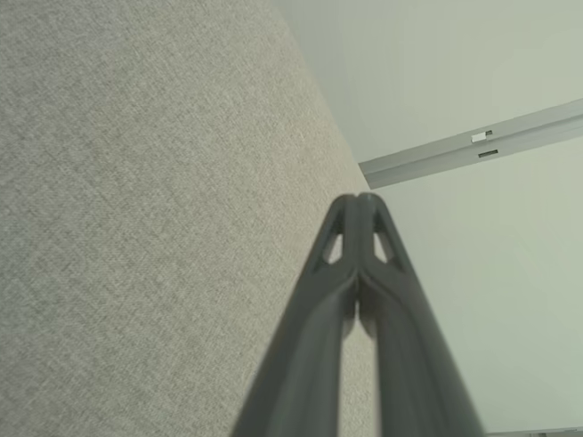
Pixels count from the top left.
> From the camera, how far is the spot at (24,20)? Use cm.
roughly 17 cm
> If I drew a straight line from the spot at (17,44) to the spot at (252,53), how long would it be? Use cm.
roughly 17 cm
> The spot at (565,401) and the spot at (252,53): which is further from the camera?
the spot at (565,401)
> Distance of the spot at (17,44) from the lens? Use cm.
roughly 16 cm
> So is the spot at (36,406) further from the camera than 20 cm, would you say?
nope
> Tell me the distance from the viewpoint to the spot at (43,126). Use cm.
roughly 17 cm
> Range to the spot at (226,299)? Use cm.
roughly 23 cm
> Give me the direct distance from the spot at (36,406) to the spot at (565,401). Use cm.
roughly 134 cm
